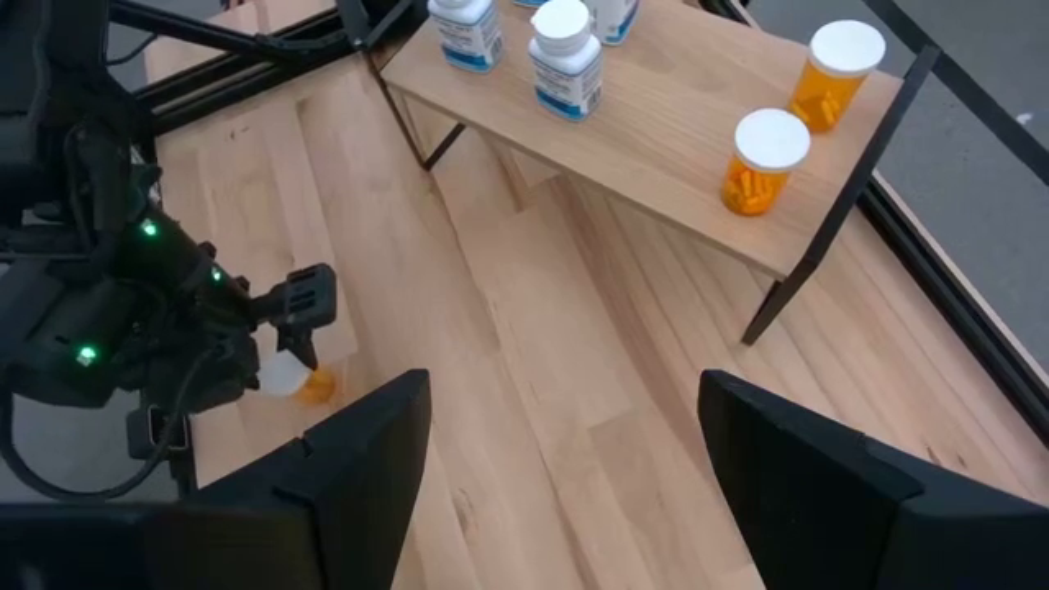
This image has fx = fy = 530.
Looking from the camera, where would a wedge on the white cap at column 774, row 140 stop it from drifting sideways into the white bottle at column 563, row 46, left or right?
left
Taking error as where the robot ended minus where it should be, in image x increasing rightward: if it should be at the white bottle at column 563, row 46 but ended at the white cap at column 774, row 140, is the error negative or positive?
positive
